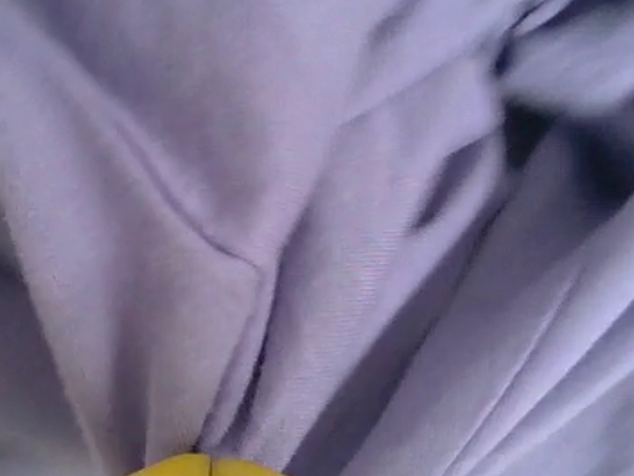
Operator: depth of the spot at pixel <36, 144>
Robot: I'd estimate 103 mm.
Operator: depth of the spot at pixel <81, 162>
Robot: I'd estimate 106 mm.
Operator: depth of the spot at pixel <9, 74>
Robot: I'd estimate 104 mm.
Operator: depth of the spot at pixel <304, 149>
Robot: I'd estimate 120 mm.
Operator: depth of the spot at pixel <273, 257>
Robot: I'd estimate 119 mm.
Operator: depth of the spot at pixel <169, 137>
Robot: I'd estimate 116 mm.
